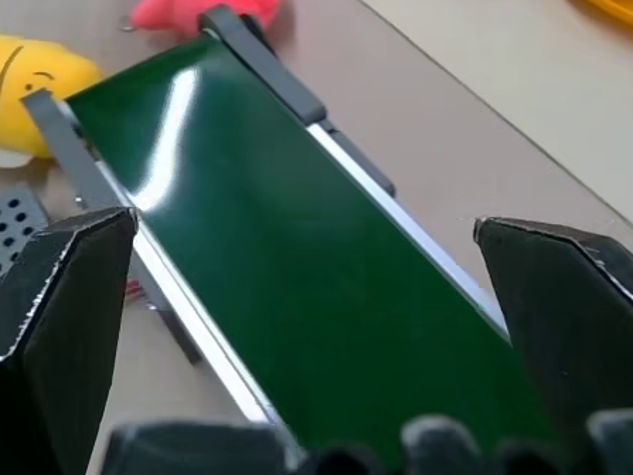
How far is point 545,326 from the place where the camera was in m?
0.087

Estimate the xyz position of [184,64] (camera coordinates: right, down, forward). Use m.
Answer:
(-0.062, -0.082, 0.258)

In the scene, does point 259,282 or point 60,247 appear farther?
point 259,282

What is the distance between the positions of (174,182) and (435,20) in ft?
0.769

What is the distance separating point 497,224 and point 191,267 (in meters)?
0.132

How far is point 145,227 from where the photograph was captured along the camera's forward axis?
21.5 cm

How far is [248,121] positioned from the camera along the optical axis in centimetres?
24.3

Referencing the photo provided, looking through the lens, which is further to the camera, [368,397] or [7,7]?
[7,7]

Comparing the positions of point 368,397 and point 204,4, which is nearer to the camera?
point 368,397

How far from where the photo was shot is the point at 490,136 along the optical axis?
12.89 inches

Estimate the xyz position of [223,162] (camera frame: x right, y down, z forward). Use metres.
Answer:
(-0.039, -0.031, 0.231)

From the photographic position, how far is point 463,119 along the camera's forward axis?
333 mm

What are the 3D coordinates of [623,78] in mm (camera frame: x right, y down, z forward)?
(187, -97, 351)

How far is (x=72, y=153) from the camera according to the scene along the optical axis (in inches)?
8.96

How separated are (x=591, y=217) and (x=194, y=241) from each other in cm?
21.0

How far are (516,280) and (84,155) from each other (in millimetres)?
189

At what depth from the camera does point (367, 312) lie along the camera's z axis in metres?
0.202

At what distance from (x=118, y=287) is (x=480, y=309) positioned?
0.145 meters

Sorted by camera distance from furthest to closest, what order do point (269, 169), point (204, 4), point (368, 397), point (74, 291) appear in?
point (204, 4), point (269, 169), point (368, 397), point (74, 291)

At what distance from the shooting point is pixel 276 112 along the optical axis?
0.245 m

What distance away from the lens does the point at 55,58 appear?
28.6cm

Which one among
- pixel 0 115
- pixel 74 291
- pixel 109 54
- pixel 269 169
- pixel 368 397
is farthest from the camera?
pixel 109 54

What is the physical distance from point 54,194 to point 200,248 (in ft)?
0.428
